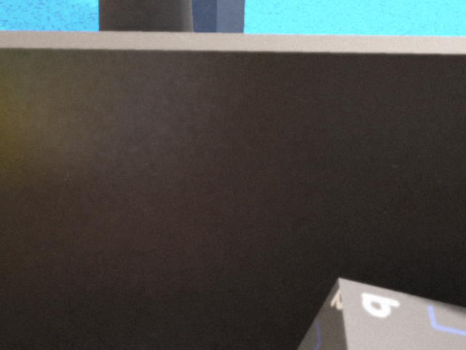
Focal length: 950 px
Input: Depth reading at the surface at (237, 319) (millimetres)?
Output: 303mm.
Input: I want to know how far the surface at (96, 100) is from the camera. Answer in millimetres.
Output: 251mm.
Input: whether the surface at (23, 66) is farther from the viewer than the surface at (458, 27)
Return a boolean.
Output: False
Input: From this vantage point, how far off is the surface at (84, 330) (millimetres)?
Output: 306mm.
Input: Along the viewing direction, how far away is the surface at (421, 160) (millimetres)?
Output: 265mm.
